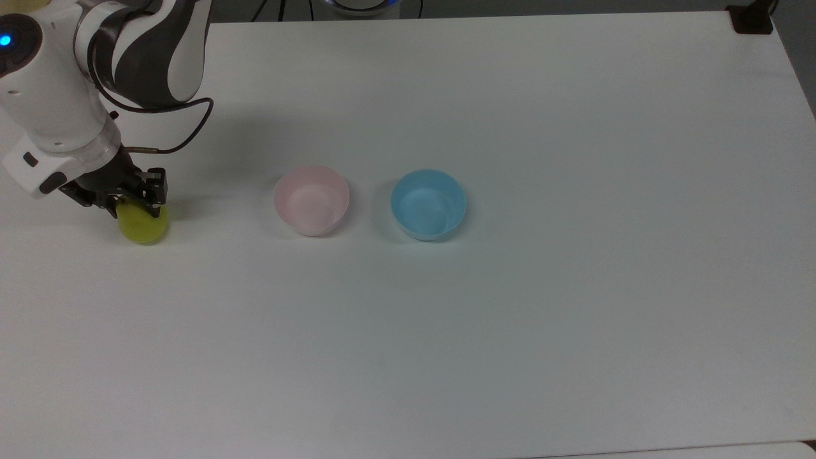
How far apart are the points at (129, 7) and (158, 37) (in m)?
0.068
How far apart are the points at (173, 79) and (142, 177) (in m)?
0.217
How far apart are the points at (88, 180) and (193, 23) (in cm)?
25.0
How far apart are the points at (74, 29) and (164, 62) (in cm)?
10.2
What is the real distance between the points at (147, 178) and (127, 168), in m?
0.037
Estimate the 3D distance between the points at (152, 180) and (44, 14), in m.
0.257
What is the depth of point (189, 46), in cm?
61.8
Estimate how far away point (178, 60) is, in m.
0.608
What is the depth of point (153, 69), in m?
0.596
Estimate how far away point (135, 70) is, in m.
0.593
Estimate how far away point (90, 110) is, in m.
0.634
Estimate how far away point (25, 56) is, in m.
0.541
